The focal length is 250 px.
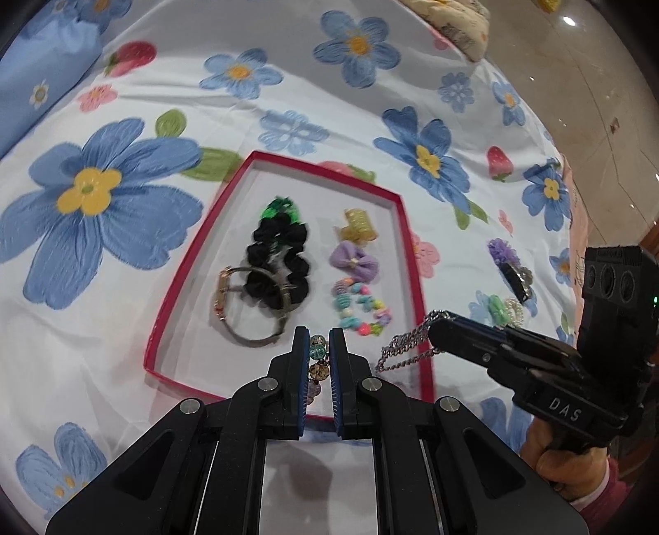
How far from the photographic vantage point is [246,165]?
11.19 inches

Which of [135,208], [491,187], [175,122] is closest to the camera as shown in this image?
[135,208]

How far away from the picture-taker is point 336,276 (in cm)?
25.0

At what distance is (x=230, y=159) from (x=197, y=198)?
8.8cm

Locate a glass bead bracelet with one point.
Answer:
(318, 362)

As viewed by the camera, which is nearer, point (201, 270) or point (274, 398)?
point (274, 398)

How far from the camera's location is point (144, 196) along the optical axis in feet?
0.69

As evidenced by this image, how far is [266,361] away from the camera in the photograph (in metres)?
0.18

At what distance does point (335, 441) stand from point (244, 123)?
0.41 m

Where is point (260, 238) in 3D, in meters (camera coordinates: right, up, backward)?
(-0.050, 0.028, -0.216)

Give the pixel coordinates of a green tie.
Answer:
(280, 208)

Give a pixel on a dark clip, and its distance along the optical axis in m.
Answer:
[515,280], 0.384 m

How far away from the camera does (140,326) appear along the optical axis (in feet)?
0.50

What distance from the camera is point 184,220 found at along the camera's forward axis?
0.22m

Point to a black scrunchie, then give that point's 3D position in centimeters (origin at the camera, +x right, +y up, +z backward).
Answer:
[280, 264], at (-3.2, 0.6, -21.6)

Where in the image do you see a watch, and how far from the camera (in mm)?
[247, 313], 198 mm

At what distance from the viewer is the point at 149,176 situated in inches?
8.73

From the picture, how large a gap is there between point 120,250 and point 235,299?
0.12m

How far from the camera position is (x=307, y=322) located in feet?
0.69

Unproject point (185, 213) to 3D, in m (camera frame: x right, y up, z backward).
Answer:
(-0.130, 0.056, -0.222)

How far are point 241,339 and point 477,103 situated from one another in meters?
0.71

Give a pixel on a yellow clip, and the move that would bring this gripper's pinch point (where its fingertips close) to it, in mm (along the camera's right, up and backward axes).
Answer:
[358, 224], offset (44, 84, -136)

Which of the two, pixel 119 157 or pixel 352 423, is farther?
pixel 119 157
